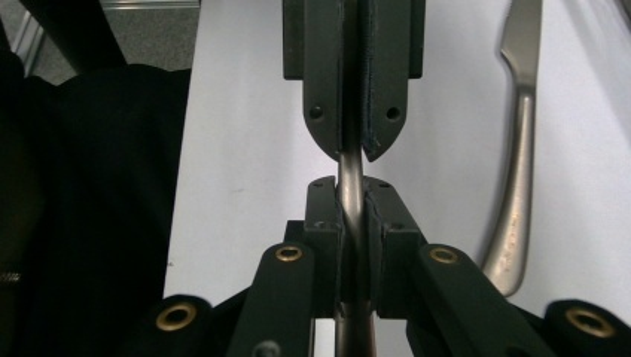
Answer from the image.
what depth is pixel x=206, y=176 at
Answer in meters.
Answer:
Depth: 0.163 m.
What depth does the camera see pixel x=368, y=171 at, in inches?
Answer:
Roughly 6.4 in.
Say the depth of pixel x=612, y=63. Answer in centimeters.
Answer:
That's 19.1 cm.
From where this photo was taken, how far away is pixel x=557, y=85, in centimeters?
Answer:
Roughly 18.5 cm from the viewpoint.
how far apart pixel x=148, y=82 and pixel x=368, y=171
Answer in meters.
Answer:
It comes to 0.197 m.
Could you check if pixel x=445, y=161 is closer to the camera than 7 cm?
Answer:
no
